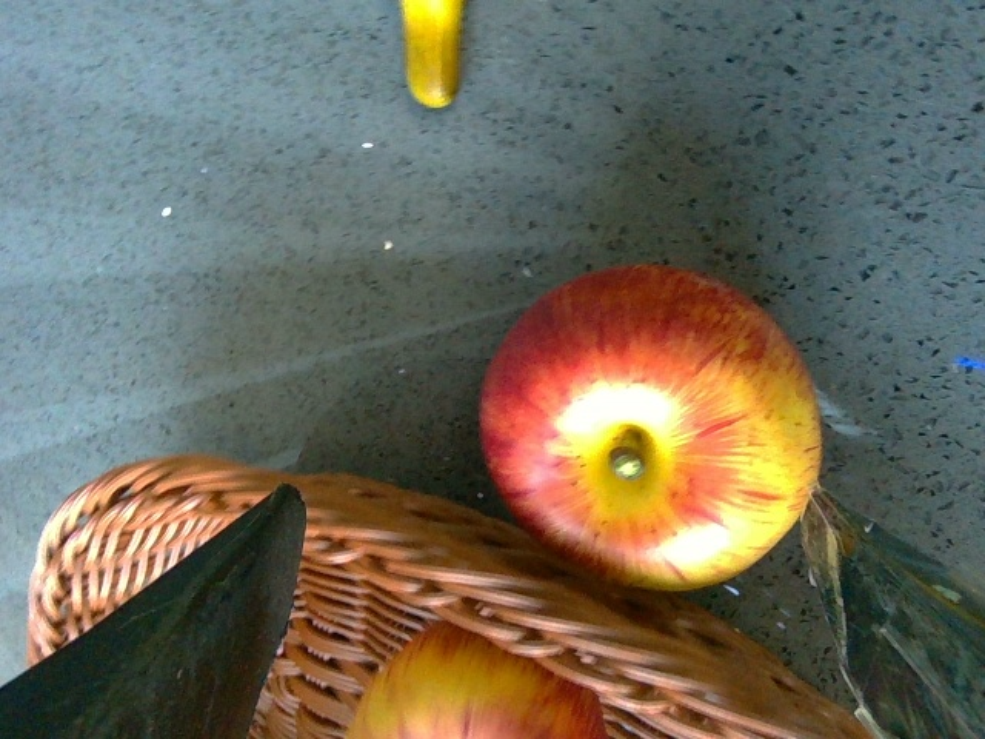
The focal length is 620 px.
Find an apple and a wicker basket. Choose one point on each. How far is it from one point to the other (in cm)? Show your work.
Apple: pixel (651, 419), depth ≈ 11.9 cm
Wicker basket: pixel (394, 561), depth ≈ 13.7 cm
Difference across the image ≈ 6.2 cm
Depth difference = 13.7 − 11.9 = 1.8 cm
Distance = √(difference across the image² + depth difference²) = √(6.2² + 1.8²) = 6.5 cm
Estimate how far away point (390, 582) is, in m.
0.139
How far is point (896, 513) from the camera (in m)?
0.160
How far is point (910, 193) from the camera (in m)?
0.146
